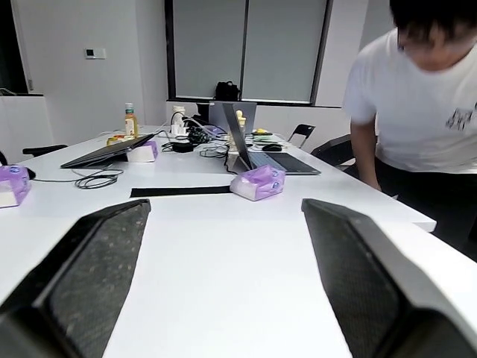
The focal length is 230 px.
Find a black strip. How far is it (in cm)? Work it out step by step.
Pixel: (150, 192)
Edges: (131, 193), (229, 190)
Span in pixels = √((229 - 131)² + (193 - 190)²) = 98 px
Actual span ≈ 25.2 cm
Depth = focal length × actual span / span in pixels = 230 × 25.2 / 98 = 59.1 cm
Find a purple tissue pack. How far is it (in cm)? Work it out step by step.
Pixel: (261, 183)
Edges: (233, 192), (284, 175)
Span in pixels = √((284 - 233)² + (192 - 175)²) = 54 px
Actual span ≈ 14.2 cm
Depth = focal length × actual span / span in pixels = 230 × 14.2 / 54 = 60.5 cm
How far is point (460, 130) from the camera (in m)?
0.56
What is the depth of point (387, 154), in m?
0.81
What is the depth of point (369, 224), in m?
0.07
